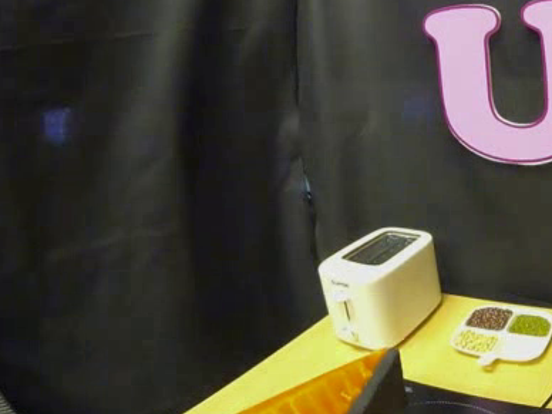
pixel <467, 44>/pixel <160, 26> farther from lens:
pixel <160, 26>
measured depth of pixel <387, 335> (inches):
27.0
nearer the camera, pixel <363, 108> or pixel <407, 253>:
pixel <407, 253>
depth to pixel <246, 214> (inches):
36.5
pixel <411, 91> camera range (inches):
29.6
